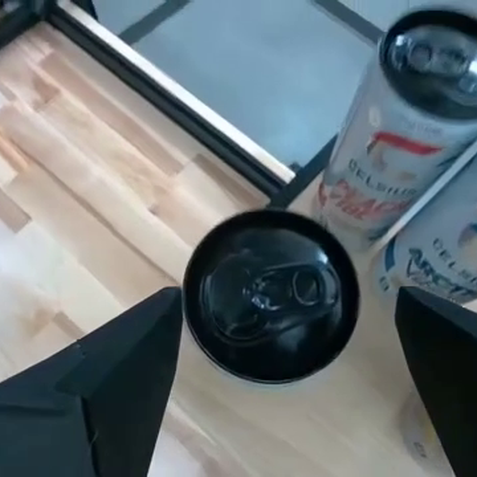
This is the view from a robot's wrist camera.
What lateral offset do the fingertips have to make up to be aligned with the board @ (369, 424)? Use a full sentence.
To line the gripper up with the board @ (369, 424), it needs to move 0.057 m to the right.
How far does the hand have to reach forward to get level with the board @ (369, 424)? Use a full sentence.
In the pointing direction, the distance still to close between the jaws and the board @ (369, 424) is 0.110 m.
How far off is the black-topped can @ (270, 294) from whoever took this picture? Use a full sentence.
From where the picture was taken, the black-topped can @ (270, 294) is about 0.137 m away.
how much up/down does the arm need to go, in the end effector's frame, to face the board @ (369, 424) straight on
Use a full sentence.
According to the wrist camera, the board @ (369, 424) sits relative to the claw's center line at 0.146 m down.
